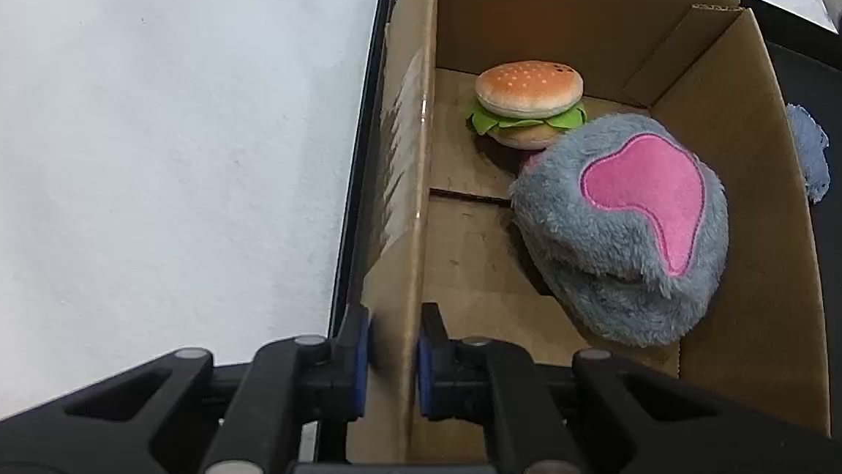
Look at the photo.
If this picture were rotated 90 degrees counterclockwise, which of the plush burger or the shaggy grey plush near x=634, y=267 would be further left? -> The plush burger.
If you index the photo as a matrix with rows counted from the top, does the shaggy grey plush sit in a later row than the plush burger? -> Yes.
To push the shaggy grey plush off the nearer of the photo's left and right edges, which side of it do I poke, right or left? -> Left.
